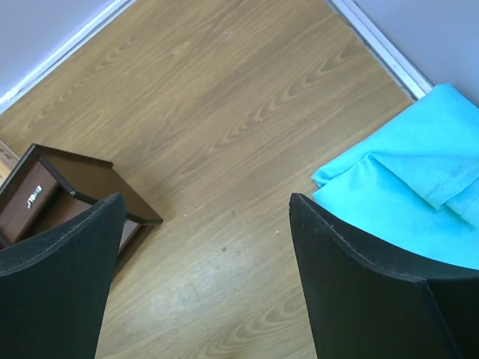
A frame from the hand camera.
find the forward offset of the organiser located at (70, 192) from the fingertips along the tool axis
A rough figure will do.

~5 inches

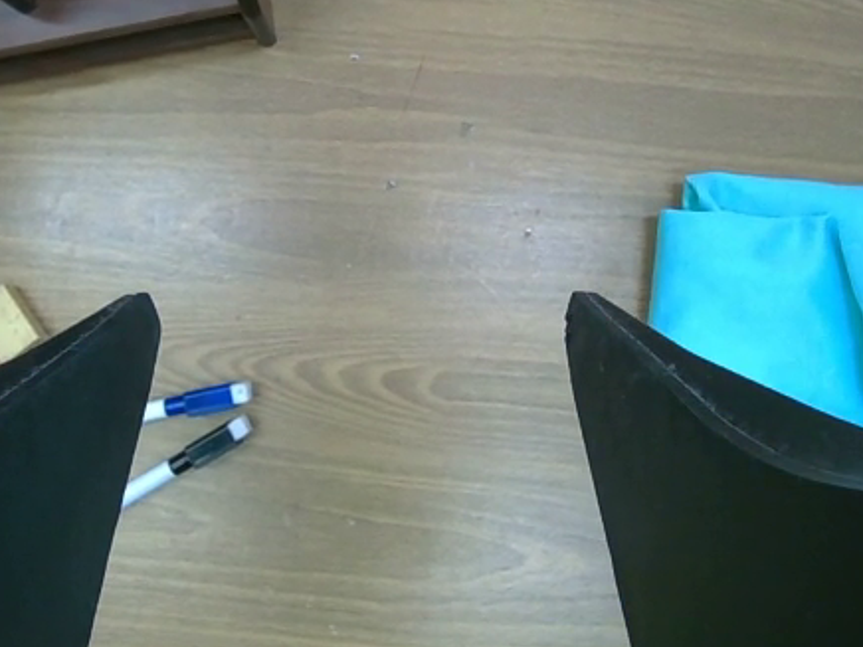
find the forward offset of the folded turquoise cloth located at (830, 305) from the fingertips along the tool axis
A rough figure will do.

~4 inches

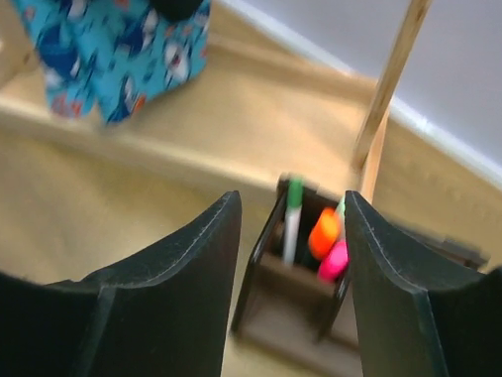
find the forward offset of the orange highlighter located at (326, 230) from the fingertips along the tool axis
A rough figure will do.

~3 inches

